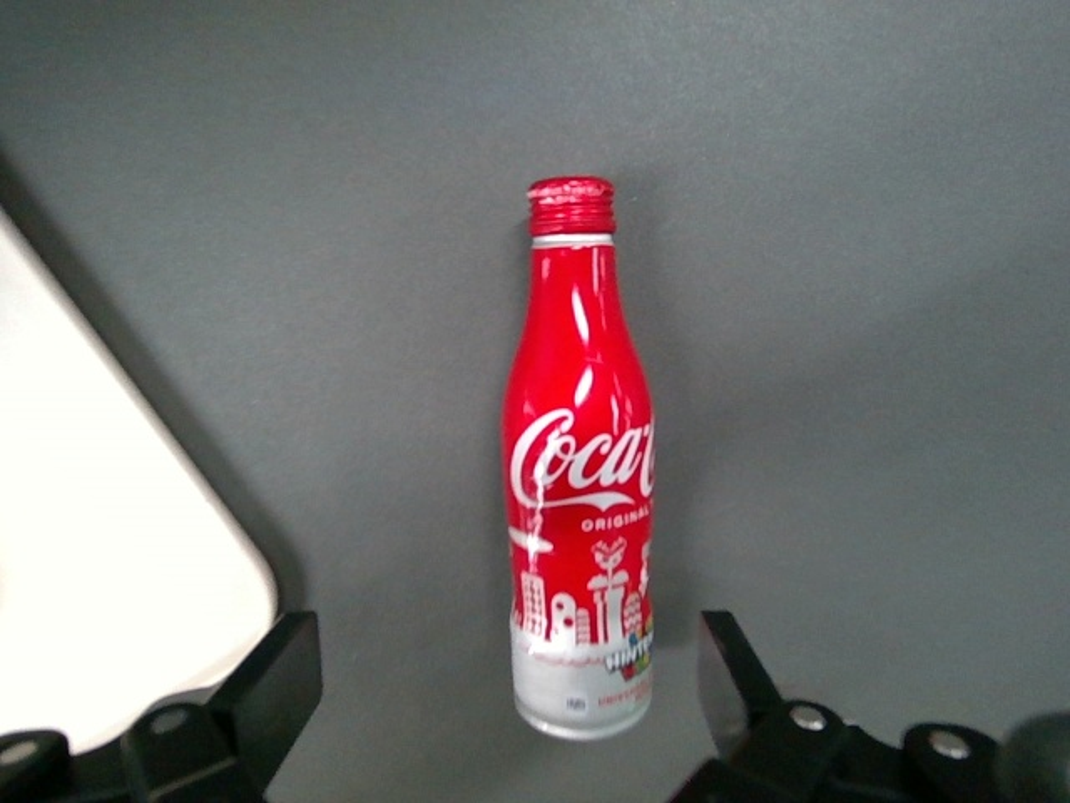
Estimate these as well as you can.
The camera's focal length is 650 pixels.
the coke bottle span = 18.4 cm
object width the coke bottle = 4.9 cm
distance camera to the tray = 25.8 cm
